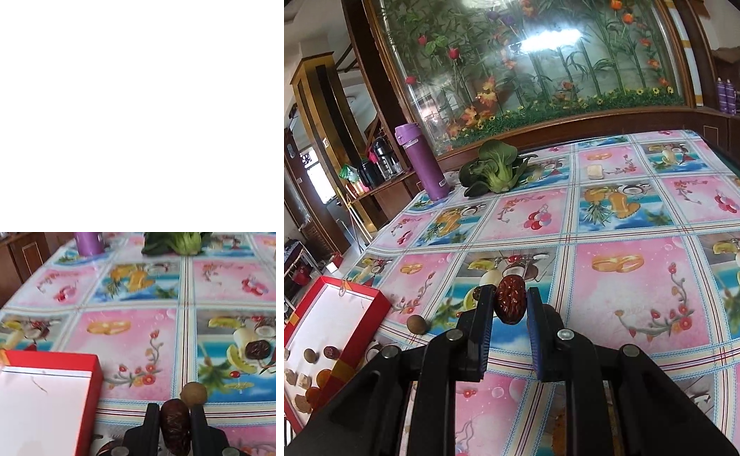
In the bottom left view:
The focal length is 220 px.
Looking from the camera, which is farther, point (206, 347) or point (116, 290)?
point (116, 290)

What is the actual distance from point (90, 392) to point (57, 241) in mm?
1385

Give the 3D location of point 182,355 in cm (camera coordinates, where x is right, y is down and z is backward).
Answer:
(4.2, 1.1, -21.4)

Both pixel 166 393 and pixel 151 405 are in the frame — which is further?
pixel 166 393

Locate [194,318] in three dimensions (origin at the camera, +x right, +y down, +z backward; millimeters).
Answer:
(64, -29, -251)

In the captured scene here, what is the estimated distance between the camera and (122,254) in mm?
431

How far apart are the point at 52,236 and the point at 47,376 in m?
1.34

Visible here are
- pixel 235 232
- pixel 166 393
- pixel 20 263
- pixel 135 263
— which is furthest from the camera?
pixel 20 263

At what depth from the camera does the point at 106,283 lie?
34.6cm

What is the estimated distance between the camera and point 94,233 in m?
0.44

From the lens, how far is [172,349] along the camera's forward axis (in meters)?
0.22

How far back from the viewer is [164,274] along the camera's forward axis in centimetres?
34.1

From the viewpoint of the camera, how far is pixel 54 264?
44.1 centimetres

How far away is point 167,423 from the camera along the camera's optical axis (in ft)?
0.36

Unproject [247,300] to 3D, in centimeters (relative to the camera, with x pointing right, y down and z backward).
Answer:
(14.1, -5.9, -26.4)

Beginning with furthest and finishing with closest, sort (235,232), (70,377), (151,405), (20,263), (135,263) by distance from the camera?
(20,263) > (235,232) > (135,263) > (70,377) > (151,405)

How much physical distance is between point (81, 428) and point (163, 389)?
79 millimetres

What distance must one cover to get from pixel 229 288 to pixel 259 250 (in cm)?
19.5

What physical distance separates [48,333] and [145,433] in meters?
0.23

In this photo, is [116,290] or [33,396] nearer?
[33,396]

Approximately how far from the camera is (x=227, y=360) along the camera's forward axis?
0.20 metres

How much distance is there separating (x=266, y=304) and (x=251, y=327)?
0.192ft

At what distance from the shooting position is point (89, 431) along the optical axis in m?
0.16
